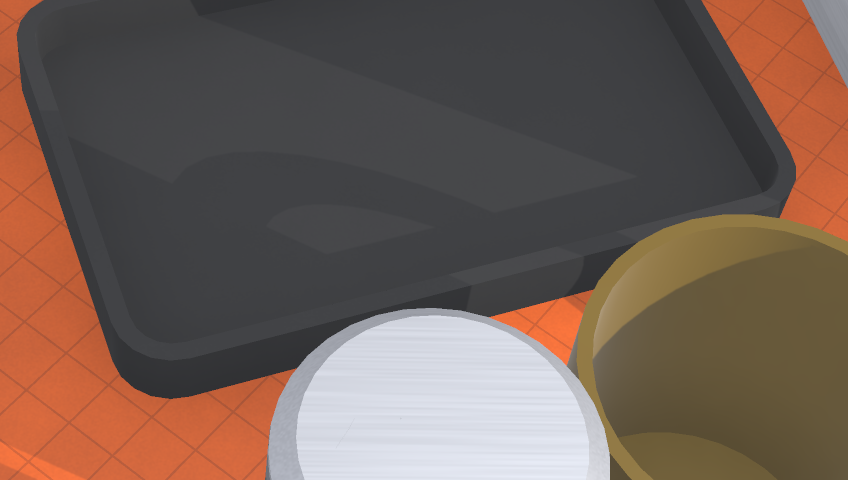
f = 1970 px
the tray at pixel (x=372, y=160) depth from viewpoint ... 49.5cm
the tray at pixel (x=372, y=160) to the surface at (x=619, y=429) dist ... 9.6cm
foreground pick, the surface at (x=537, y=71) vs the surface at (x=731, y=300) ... the surface at (x=731, y=300)
